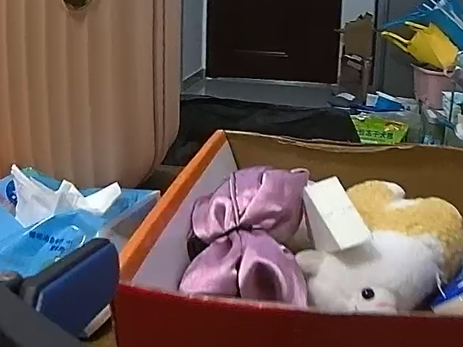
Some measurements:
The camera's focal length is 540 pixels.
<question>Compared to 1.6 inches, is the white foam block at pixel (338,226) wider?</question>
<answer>No.</answer>
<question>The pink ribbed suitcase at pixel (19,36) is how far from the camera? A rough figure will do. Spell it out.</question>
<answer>Fifteen inches.</answer>
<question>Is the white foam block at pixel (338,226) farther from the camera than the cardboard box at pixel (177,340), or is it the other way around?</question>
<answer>The white foam block.</answer>
